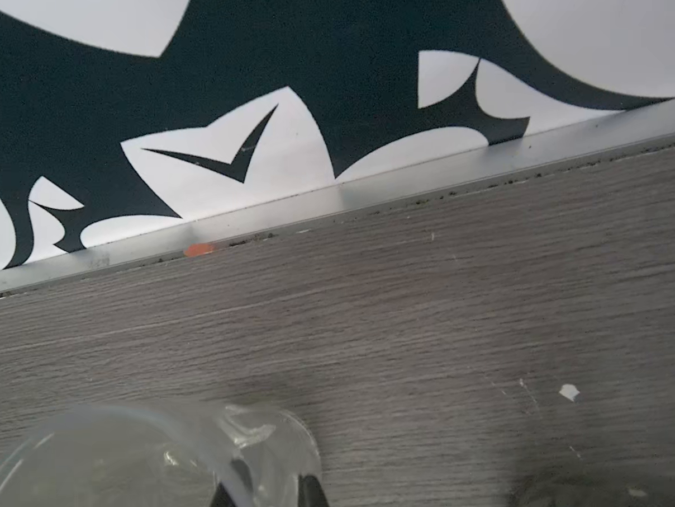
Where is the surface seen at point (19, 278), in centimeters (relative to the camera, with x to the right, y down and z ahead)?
(-27.6, 2.0, 28.9)

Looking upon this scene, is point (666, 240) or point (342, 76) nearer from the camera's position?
point (342, 76)

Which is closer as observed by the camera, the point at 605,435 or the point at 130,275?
the point at 605,435

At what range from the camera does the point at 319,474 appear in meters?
0.195

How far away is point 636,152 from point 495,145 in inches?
2.78

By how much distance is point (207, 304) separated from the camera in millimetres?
244

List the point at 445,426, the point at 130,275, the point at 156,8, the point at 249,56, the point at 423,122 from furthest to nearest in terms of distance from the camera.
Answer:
the point at 130,275 → the point at 423,122 → the point at 445,426 → the point at 249,56 → the point at 156,8

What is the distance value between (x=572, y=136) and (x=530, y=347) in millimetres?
122

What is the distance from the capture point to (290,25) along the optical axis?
0.539 ft

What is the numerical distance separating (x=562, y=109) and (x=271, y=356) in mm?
210

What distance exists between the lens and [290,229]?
0.839 feet

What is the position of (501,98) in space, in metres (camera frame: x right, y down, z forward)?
(0.084, -0.076, 0.218)

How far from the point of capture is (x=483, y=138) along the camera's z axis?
24.1 cm

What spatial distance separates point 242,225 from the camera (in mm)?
265

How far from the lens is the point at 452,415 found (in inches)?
7.78

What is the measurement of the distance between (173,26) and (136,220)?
0.492ft

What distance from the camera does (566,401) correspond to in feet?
0.635

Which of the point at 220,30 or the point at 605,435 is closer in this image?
the point at 220,30

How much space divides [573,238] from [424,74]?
0.378 ft

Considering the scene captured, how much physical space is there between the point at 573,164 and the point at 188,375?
0.260 m

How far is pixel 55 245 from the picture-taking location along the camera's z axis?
10.91 inches

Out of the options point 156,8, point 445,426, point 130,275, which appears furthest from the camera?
point 130,275

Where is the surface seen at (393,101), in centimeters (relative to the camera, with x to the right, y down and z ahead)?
(2.7, -7.4, 20.8)
